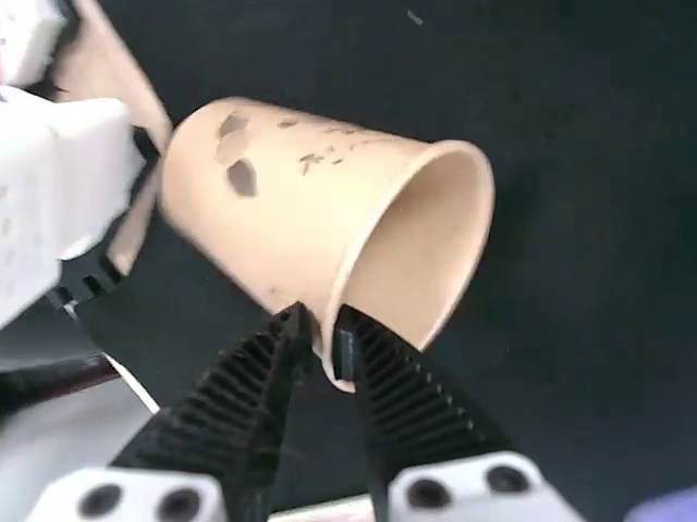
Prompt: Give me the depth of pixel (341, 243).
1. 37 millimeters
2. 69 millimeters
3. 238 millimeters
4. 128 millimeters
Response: 4

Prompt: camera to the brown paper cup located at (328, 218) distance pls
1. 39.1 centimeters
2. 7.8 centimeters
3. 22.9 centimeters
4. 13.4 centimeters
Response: 4

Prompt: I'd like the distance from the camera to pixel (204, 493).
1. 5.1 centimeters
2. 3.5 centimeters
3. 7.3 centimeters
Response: 3

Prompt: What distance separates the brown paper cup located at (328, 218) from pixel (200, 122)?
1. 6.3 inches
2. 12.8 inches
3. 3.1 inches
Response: 3

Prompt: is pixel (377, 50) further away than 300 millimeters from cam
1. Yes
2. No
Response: 2

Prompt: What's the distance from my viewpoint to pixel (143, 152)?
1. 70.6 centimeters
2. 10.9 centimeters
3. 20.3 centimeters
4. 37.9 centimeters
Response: 3

